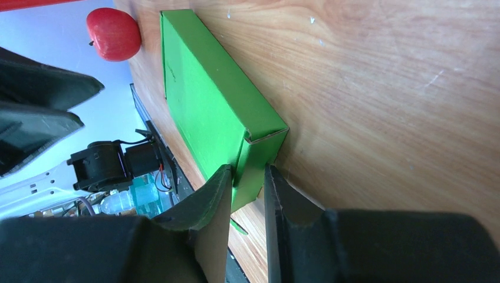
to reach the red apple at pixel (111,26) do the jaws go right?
nope
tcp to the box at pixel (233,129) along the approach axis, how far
7mm
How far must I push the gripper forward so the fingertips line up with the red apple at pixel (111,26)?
278mm
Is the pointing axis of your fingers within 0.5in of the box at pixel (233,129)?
nope
